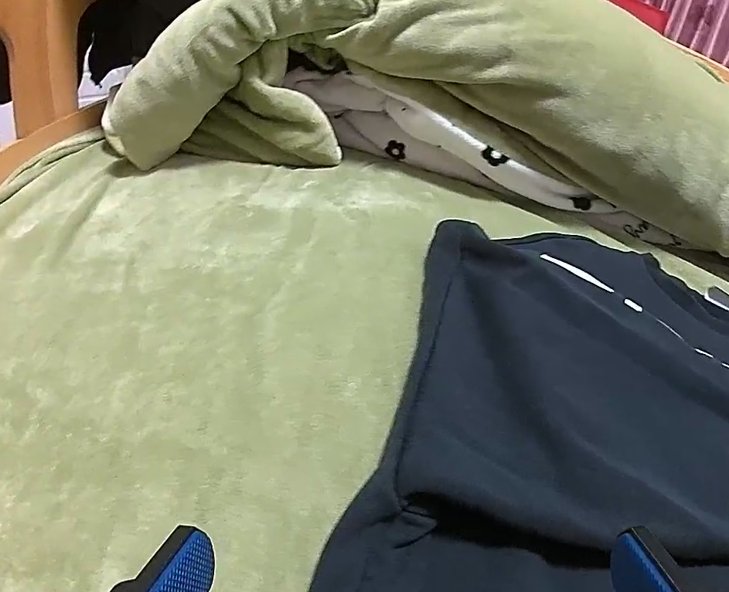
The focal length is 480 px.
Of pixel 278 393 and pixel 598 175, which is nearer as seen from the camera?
pixel 278 393

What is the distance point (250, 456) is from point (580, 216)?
1.356 ft

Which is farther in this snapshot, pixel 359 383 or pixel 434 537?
pixel 359 383

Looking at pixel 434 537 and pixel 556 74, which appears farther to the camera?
pixel 556 74

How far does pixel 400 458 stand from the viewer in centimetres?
18.2

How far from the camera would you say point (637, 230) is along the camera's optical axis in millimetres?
457

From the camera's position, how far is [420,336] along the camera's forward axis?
0.885 ft

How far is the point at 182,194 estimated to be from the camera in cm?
43.3

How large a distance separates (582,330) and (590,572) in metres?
0.154

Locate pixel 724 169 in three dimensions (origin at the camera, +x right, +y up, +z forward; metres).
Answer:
(0.350, 0.150, 0.367)

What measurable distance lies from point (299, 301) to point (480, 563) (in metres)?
0.195

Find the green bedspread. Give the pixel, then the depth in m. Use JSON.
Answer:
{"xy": [97, 367], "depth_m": 0.243}

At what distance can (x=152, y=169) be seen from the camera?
18.99 inches

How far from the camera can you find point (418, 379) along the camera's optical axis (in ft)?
0.773

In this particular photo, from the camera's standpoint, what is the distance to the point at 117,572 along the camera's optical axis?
152 mm

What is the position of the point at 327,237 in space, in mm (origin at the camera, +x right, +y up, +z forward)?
(-29, 46, 374)

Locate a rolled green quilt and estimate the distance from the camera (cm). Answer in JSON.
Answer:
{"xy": [499, 51], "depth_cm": 38.5}

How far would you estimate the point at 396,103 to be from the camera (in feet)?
1.609

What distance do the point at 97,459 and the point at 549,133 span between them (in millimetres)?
433

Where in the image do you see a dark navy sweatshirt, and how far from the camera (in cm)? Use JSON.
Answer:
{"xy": [592, 398], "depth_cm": 23.4}
